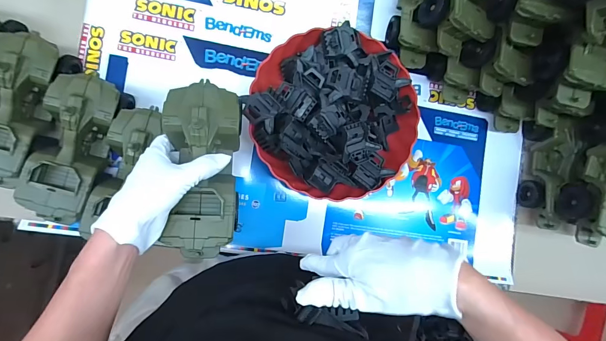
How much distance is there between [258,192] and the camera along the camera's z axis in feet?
1.662

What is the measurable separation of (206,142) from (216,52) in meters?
0.214

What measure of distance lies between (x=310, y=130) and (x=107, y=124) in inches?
10.16

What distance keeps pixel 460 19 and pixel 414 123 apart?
147 mm

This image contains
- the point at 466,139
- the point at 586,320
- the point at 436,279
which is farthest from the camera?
the point at 586,320

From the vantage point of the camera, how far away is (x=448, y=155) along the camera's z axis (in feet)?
1.811

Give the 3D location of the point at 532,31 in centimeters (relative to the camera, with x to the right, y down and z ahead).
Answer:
(27.0, -16.4, 39.8)

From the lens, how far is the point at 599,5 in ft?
1.088

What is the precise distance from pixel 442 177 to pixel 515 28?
0.234 m

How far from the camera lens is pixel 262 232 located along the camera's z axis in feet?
1.668

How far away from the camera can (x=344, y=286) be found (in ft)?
0.937

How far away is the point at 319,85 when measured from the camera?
47.2 cm

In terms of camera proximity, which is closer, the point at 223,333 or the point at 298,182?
the point at 223,333

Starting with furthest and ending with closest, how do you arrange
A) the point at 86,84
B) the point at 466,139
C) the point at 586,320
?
the point at 586,320 → the point at 466,139 → the point at 86,84

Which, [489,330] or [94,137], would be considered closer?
[489,330]

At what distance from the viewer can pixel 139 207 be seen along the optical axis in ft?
1.003

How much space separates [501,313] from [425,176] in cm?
30.6

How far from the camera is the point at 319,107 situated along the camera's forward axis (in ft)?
1.526

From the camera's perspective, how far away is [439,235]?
54.5cm

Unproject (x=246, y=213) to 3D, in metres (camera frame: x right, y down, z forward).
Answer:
(-0.085, 0.065, 0.504)

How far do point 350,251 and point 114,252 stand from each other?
208 mm

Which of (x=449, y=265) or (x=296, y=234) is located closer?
(x=449, y=265)

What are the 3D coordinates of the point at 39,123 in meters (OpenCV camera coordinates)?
(-0.341, -0.061, 0.437)
